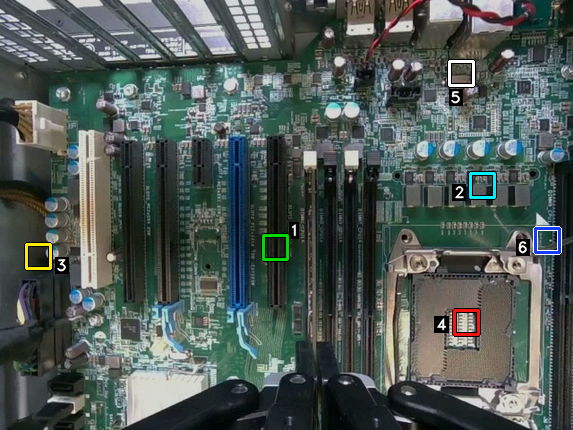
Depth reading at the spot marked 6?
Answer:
17.6 cm
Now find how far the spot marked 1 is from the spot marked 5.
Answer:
13.2 cm
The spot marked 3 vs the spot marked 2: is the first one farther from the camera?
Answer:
yes
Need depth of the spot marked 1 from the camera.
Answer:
18.8 cm
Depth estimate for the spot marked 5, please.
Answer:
17.9 cm
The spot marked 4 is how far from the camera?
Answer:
18.1 cm
